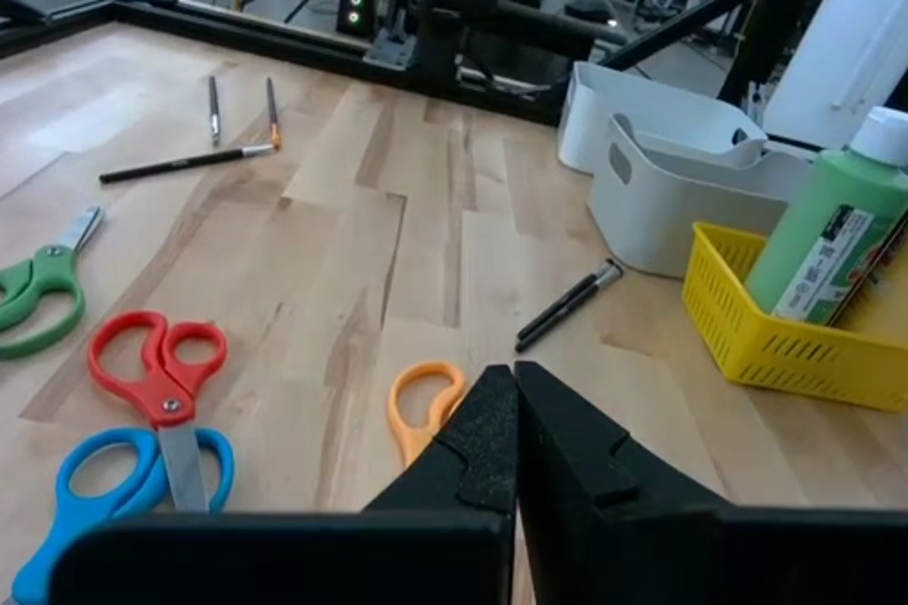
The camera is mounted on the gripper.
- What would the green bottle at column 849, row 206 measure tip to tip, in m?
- approximately 0.117 m
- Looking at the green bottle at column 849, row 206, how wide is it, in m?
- approximately 0.048 m
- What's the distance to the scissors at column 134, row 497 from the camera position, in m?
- approximately 0.200 m
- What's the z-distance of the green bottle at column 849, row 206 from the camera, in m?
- approximately 0.291 m
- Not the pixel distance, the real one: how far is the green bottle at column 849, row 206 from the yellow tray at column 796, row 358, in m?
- approximately 0.091 m
